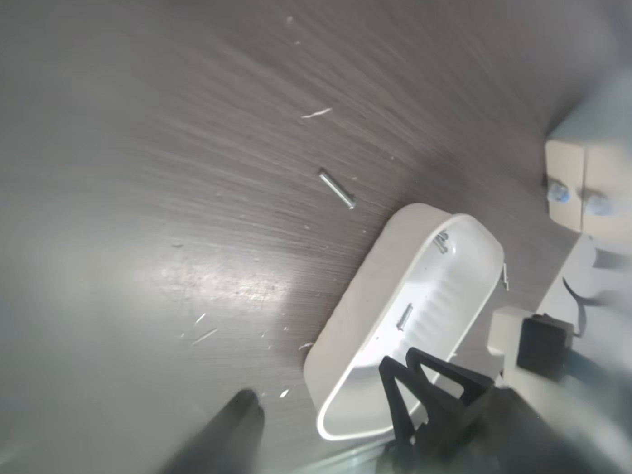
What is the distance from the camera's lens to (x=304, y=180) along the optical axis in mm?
241

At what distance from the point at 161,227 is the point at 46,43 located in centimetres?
9.6

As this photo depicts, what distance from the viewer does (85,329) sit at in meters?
0.220

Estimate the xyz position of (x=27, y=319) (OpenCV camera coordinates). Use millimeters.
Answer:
(-164, 45, 205)

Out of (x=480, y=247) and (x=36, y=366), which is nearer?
(x=36, y=366)

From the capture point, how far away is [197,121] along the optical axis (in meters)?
0.197

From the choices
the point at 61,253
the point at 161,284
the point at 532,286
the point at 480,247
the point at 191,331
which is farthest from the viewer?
the point at 532,286

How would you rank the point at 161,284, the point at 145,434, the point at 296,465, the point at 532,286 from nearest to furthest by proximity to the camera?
the point at 161,284 → the point at 145,434 → the point at 296,465 → the point at 532,286

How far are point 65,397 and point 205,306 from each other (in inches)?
3.92

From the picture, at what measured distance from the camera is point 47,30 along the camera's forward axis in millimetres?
160

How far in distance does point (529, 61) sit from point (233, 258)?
348 millimetres

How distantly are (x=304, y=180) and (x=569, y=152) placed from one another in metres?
0.341

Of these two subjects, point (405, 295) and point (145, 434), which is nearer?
point (145, 434)

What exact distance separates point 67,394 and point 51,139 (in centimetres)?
15.9

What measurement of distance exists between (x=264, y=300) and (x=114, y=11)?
0.631ft

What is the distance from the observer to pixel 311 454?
1.309 feet

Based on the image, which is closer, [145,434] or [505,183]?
[145,434]

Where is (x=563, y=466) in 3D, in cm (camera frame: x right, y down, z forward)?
(5.1, 4.5, 5.5)

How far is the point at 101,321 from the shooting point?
0.730ft

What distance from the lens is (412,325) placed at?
372 millimetres

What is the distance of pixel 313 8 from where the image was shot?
0.646 ft

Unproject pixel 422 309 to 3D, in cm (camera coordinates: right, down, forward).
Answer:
(13.6, 8.6, 36.7)

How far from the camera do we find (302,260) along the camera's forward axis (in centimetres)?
27.1
